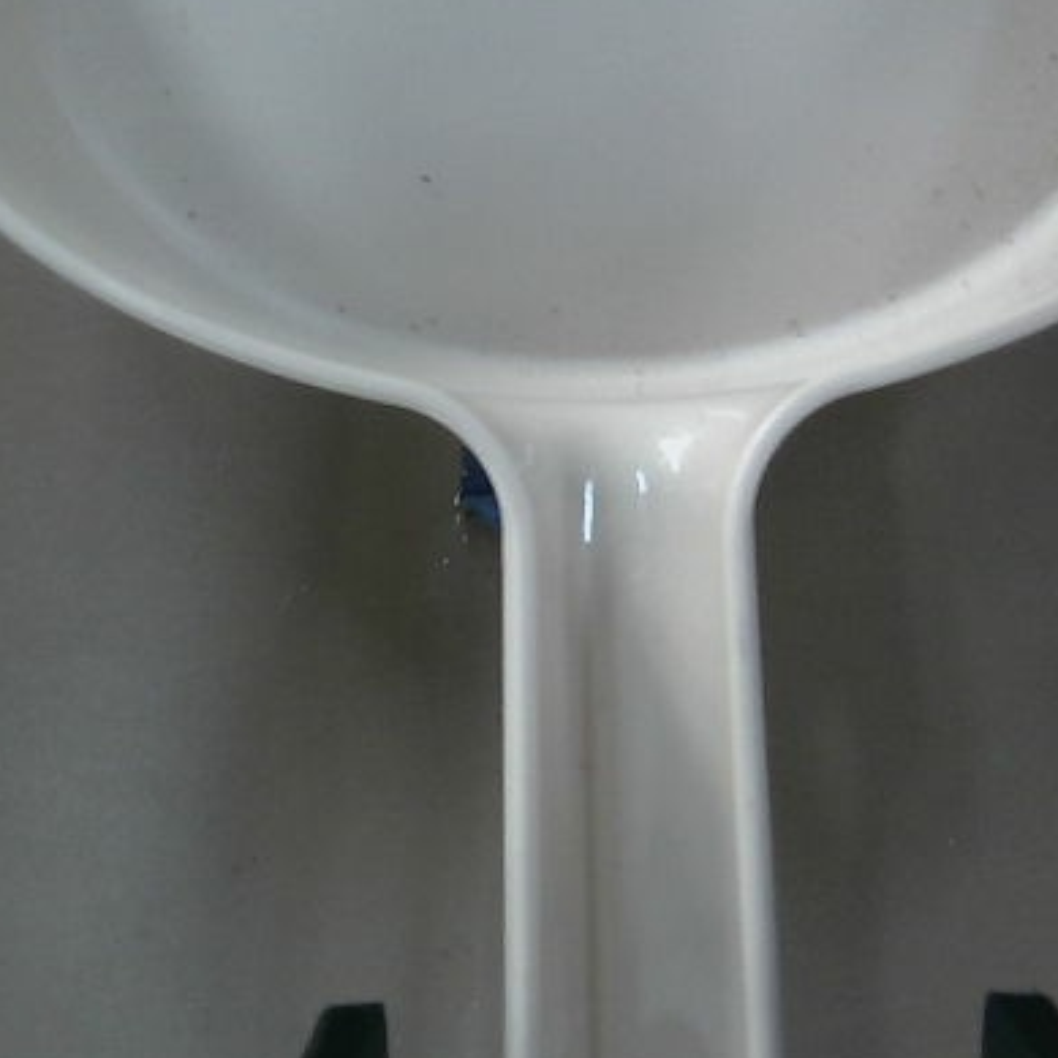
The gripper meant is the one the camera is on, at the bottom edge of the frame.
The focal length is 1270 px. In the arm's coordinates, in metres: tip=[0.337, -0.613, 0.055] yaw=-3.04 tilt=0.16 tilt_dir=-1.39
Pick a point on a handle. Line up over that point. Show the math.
Handle: pixel (643, 996)
Going straight down, the gripper lands at: (677, 1051)
Gap right in the image ≈ -0.004 m
Gap up in the image ≈ 0.008 m
Image right, in the arm's axes = (cos(yaw), sin(yaw)) = (cos(-3.04), sin(-3.04)) = (-0.995, -0.101)
Image up, in the arm's axes = (-sin(yaw), cos(yaw)) = (0.101, -0.995)
Move = gap right × image right + gap up × image up = -0.004 × (-0.995, -0.101) + 0.008 × (0.101, -0.995) = (0.005, -0.008) m
Goal = tip + move = (0.337, -0.613) + (0.005, -0.008) = (0.342, -0.621) m
Length of the move = √(0.005² + (-0.008)²) = 0.009 m
Already lined up (within 0.02 m)? 0.009 < 0.02, so yes
